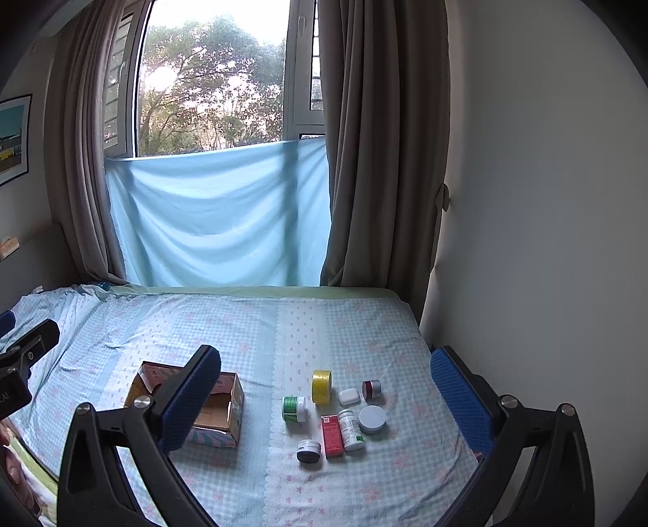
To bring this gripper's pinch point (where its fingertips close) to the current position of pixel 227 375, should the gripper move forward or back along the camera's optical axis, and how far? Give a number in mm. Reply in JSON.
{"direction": "forward", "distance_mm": 442}

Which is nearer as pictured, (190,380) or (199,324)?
(190,380)

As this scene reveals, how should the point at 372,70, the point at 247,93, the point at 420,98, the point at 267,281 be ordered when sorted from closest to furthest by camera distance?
the point at 372,70
the point at 420,98
the point at 247,93
the point at 267,281

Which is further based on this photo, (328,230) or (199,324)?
(328,230)

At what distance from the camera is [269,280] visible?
4.265 feet

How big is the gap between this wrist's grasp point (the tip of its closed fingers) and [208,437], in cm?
53.5

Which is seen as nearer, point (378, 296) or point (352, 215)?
point (352, 215)

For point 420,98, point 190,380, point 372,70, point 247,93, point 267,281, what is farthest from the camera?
point 267,281

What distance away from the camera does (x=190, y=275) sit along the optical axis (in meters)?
1.252

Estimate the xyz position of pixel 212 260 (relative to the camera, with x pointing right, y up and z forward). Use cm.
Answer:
(-59.3, 8.7, 122.1)

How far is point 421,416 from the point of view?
55.1cm

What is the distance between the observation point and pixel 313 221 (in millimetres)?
1160

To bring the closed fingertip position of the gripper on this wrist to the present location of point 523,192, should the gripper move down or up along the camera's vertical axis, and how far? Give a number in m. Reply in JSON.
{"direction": "up", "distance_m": 0.267}

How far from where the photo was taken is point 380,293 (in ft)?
3.445

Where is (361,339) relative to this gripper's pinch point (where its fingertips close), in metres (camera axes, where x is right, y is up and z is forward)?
(0.125, -0.173, 0.686)

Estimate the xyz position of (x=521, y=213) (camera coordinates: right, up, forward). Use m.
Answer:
(0.540, 0.174, 0.507)

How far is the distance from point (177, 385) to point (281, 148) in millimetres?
1101

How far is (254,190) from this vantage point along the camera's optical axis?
1067mm

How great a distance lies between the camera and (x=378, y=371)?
697mm

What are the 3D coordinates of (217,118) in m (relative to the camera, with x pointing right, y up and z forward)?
(-0.502, 0.744, 0.914)

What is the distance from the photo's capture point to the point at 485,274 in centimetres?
68.3

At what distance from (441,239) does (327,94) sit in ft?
2.432

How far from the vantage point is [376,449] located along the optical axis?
481mm

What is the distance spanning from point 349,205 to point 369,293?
0.380 metres

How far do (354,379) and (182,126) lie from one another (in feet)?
4.323

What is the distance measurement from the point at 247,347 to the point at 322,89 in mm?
978

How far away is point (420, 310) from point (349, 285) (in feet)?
1.186
